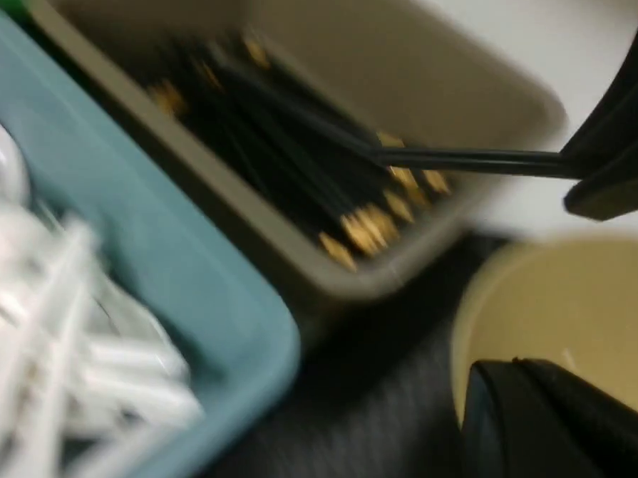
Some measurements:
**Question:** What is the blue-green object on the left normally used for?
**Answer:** Holding or storing items

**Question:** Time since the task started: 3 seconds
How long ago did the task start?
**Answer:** The task started 3 seconds ago.

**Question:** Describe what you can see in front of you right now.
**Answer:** A blue-green bin holding a jumble of white items is on the left, and a grey-brown bin with thin black and tan items is behind it. A round, pale yellow object is on the right, partly hidden by dark gripper parts. Much of the view is blurry, and the surface between the bins and the round object is dark.

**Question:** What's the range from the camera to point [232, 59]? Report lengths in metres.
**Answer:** 0.519 m.

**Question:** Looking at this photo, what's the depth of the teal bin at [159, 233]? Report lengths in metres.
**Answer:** 0.330 m.

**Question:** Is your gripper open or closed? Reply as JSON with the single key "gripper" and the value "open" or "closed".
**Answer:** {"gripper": "open"}

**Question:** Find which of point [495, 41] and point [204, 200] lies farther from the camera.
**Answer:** Point [495, 41].

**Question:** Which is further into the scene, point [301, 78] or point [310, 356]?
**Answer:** Point [301, 78].

